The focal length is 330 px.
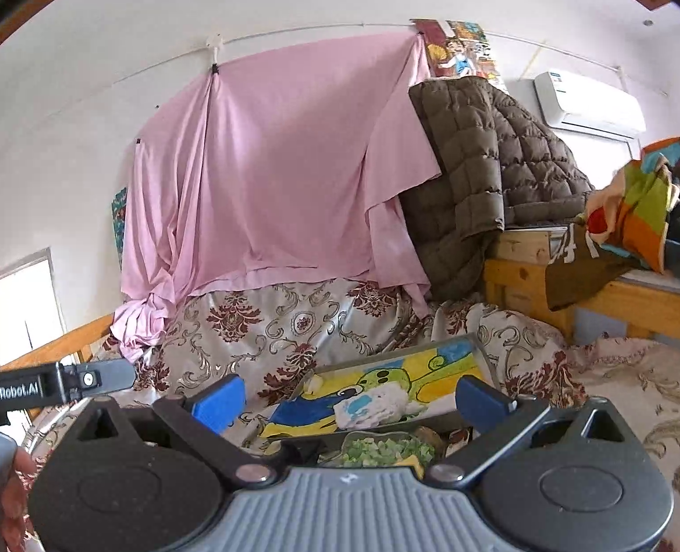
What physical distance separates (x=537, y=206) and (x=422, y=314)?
15.87 inches

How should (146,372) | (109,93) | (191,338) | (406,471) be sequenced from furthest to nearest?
(109,93) > (191,338) > (146,372) > (406,471)

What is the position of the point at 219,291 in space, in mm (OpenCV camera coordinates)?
(-348, 42, 909)

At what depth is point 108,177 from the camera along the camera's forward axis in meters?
1.164

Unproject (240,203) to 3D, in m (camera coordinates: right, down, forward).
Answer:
(-0.354, -0.261, 1.118)

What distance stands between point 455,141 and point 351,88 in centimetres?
63.9

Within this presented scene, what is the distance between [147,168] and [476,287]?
128.7 centimetres

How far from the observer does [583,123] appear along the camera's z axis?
1189 millimetres

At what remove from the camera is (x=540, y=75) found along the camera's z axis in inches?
46.23

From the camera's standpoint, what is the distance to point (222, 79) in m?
1.150

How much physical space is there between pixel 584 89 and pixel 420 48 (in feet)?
2.847

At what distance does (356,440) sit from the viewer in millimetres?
378

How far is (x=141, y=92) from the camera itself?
1.137 m

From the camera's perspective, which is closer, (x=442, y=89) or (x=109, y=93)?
(x=442, y=89)

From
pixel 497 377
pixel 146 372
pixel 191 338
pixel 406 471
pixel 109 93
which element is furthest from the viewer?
pixel 109 93

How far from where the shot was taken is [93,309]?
47.57 inches

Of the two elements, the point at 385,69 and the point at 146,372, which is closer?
the point at 146,372

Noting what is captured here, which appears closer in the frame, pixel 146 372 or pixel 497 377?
pixel 497 377

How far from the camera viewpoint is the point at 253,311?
0.828m

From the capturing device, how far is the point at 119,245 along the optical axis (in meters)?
1.189

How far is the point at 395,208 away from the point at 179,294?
0.757m

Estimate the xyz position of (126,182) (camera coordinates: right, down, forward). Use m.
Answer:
(-0.922, -0.417, 1.171)

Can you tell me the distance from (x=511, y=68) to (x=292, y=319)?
156.5 cm
